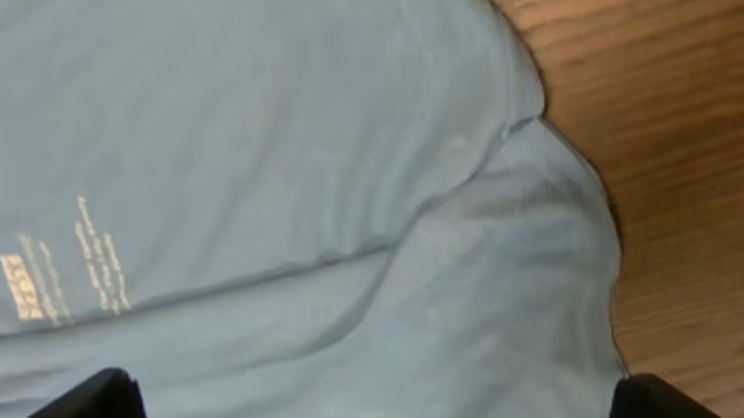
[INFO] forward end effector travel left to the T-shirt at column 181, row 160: 24.7 centimeters
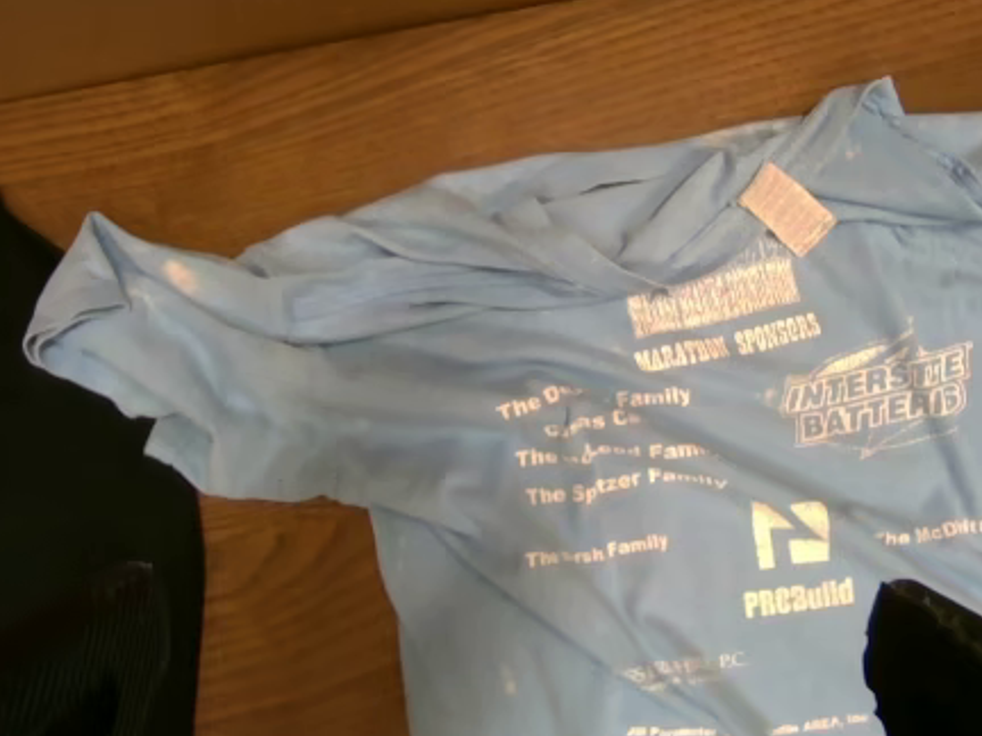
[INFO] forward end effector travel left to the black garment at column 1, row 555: 20.2 centimeters
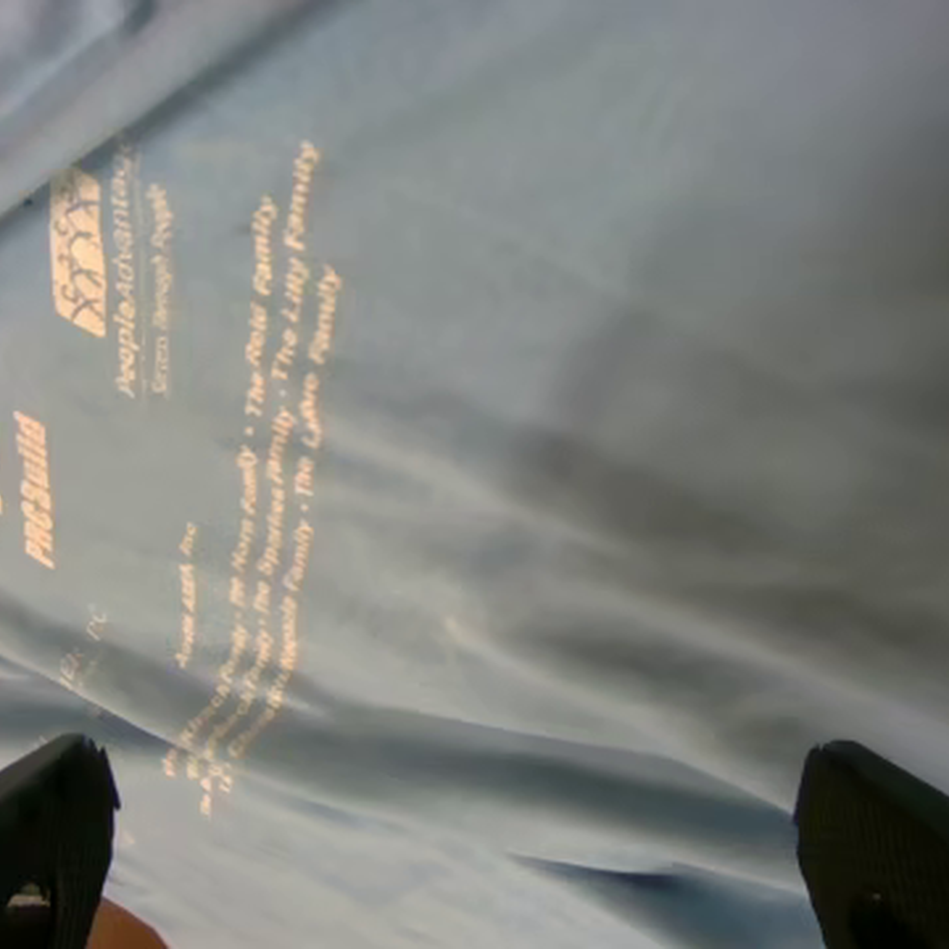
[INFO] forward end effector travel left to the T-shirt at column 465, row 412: 9.0 centimeters
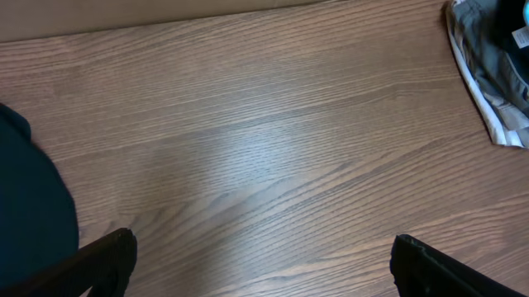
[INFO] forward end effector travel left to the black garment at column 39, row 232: 16.7 centimeters
